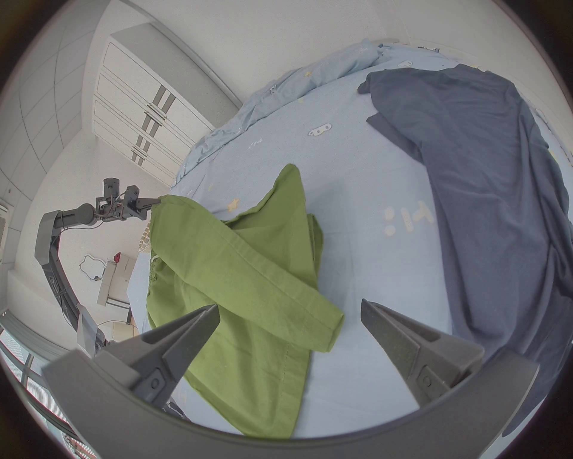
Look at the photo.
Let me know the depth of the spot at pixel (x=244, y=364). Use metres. 0.133 metres
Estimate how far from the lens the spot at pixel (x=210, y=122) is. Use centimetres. 110.8 centimetres
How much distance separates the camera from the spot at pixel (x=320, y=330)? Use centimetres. 10.0 centimetres
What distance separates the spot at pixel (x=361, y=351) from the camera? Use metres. 0.098 metres
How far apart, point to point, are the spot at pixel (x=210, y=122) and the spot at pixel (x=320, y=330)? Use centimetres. 158.8 centimetres
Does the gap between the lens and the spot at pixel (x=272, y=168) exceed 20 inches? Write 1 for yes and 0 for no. 0
